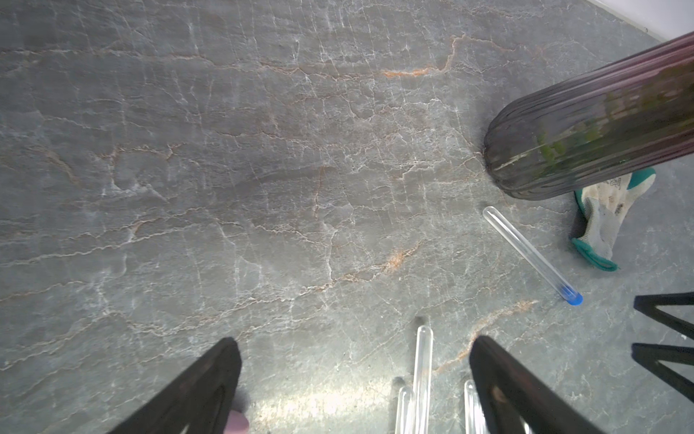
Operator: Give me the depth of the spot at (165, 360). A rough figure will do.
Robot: 16 cm
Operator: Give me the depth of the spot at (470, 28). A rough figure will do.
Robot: 28 cm
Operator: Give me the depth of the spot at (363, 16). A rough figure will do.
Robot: 23 cm
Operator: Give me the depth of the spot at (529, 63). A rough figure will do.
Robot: 30 cm
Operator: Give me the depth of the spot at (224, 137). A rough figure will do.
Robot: 18 cm
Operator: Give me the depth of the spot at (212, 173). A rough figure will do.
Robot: 18 cm
